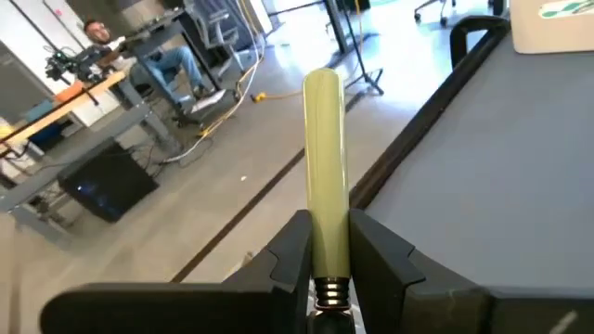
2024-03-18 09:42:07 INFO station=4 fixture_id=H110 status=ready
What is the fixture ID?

H110

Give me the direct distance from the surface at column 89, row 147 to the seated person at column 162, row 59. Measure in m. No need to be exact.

1.3 m

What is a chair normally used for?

Sitting on

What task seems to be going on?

A gripper seems to be holding up a yellow-green handled object.

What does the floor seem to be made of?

The floor looks like smooth concrete.

